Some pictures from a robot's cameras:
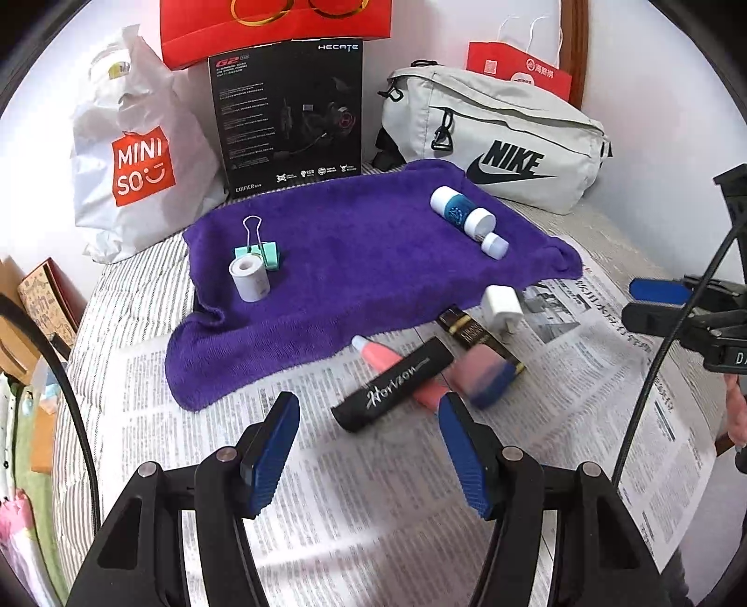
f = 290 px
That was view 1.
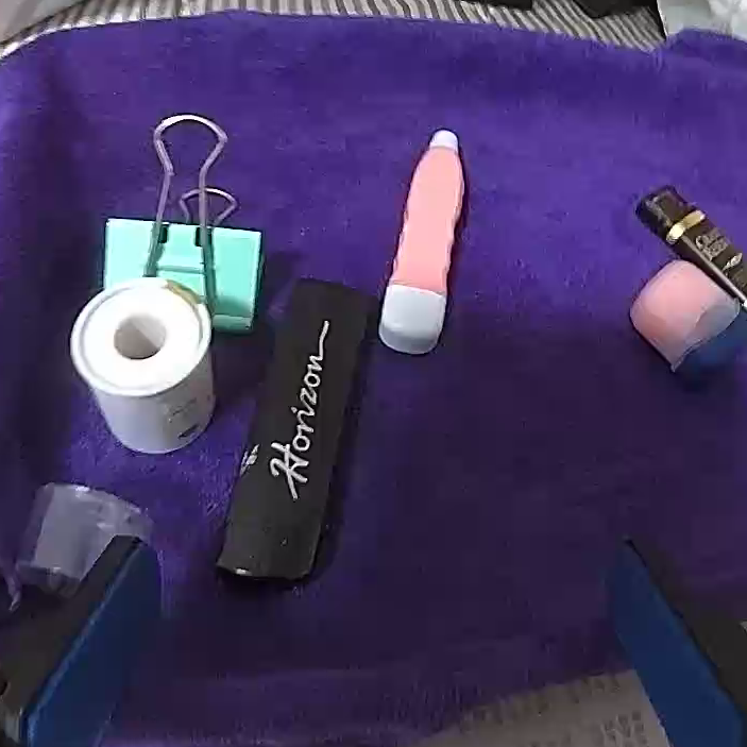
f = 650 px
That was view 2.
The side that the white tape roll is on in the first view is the left.
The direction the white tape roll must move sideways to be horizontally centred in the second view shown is right.
